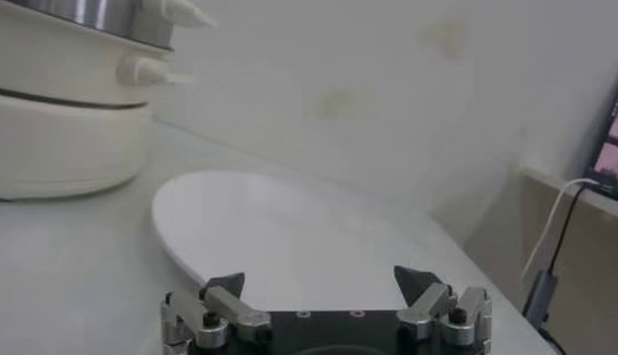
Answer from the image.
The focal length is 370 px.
Prompt: Depth of the spot at pixel (451, 214) minus depth of the spot at pixel (536, 280)?
Response: 21.3 cm, approximately.

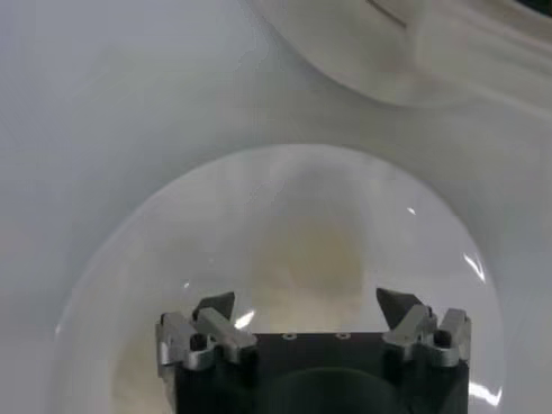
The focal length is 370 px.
Prompt: Depth of the spot at pixel (66, 137) minus depth of the spot at pixel (514, 38)?
Response: 9.4 cm, approximately.

